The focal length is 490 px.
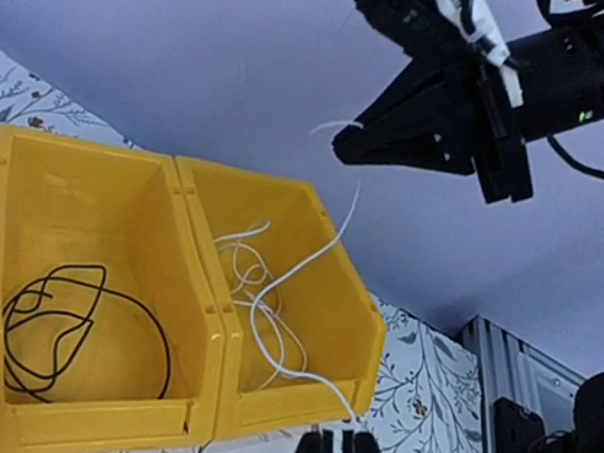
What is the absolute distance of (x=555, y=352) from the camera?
560 mm

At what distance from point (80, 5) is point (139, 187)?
0.258 m

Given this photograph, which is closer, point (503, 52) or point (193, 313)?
point (503, 52)

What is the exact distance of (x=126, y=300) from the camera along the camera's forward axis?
0.316 m

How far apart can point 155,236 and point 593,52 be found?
10.64 inches

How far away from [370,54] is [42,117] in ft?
0.971

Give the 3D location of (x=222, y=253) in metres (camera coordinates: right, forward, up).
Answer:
(-0.063, 0.386, -0.022)

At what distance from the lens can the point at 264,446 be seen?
29.7 centimetres

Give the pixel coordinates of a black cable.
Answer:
[65,308]

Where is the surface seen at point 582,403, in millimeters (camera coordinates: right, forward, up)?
(220, 331, -144)

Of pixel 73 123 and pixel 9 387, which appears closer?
pixel 9 387

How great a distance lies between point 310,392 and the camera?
0.294 meters

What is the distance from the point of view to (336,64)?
0.423m

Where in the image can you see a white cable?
(261,323)

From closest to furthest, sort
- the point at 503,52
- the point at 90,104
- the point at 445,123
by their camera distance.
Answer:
the point at 503,52 < the point at 445,123 < the point at 90,104

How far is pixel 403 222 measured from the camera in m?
0.496

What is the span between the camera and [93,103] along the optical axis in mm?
492

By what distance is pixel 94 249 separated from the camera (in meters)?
0.329

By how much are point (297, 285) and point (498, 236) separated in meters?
0.235
